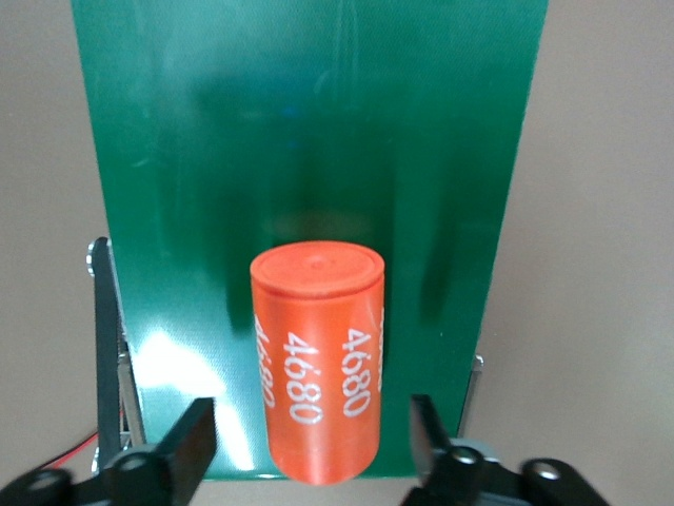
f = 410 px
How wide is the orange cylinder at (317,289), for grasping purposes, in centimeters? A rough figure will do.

Around 4 cm, I'd say.

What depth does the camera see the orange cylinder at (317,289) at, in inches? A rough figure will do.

5 in, roughly.

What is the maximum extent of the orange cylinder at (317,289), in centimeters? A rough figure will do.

9 cm, roughly.

